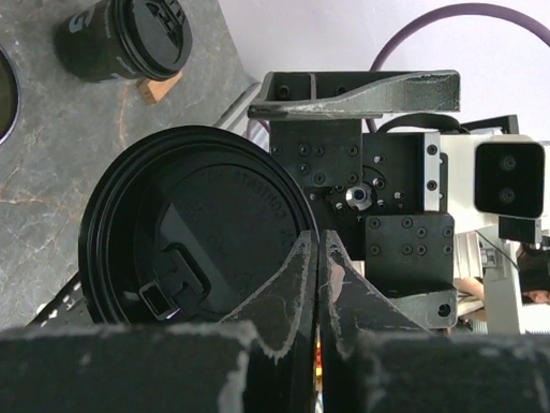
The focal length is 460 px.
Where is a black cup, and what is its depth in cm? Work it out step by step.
Position in the image: (124, 40)
Endpoints: (54, 33), (189, 29)
Span in the image = √((189 - 54)² + (33 - 29)²) = 135 px
True span ≈ 12.3 cm
Distance = focal length × true span / span in the image = 460 × 12.3 / 135 = 41.9 cm
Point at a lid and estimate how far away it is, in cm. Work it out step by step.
Position in the image: (197, 216)
Endpoints: (89, 309), (266, 153)
Span in the image = √((266 - 89)² + (309 - 153)²) = 236 px
True span ≈ 8.4 cm
Distance = focal length × true span / span in the image = 460 × 8.4 / 236 = 16.4 cm
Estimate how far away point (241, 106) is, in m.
0.770
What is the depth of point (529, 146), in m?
0.246
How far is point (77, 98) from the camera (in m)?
0.449
